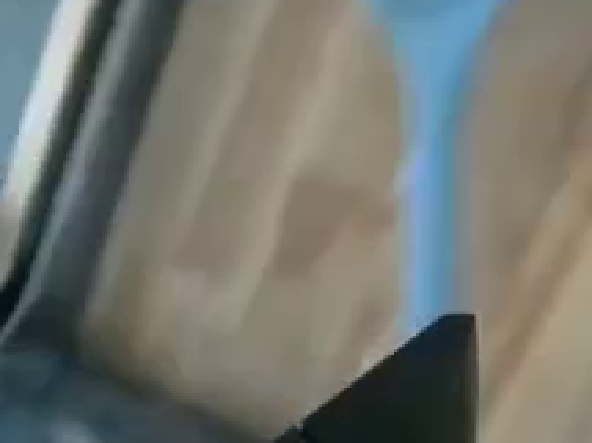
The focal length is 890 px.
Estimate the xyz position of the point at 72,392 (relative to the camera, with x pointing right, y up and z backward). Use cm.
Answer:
(-7.5, -6.0, -34.9)

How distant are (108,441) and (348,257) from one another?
4.36 inches

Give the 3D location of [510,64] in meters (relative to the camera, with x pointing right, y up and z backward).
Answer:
(0.070, 0.051, -0.284)

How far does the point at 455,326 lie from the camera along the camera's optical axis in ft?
0.335

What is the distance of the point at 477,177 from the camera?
11.66 inches

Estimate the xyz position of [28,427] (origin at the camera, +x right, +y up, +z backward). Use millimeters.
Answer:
(-90, -73, -353)

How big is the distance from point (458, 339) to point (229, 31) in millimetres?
237

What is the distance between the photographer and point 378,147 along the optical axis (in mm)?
307

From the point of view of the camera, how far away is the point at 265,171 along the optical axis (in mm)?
324

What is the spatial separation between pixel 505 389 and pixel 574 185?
0.253 ft

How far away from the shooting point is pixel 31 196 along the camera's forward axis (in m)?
0.346

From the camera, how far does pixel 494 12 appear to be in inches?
10.99

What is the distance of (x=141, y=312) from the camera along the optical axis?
35.5 cm

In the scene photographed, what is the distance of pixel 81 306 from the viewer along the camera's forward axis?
0.359m

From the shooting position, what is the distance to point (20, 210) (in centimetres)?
34.9

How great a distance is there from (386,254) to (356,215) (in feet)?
0.056
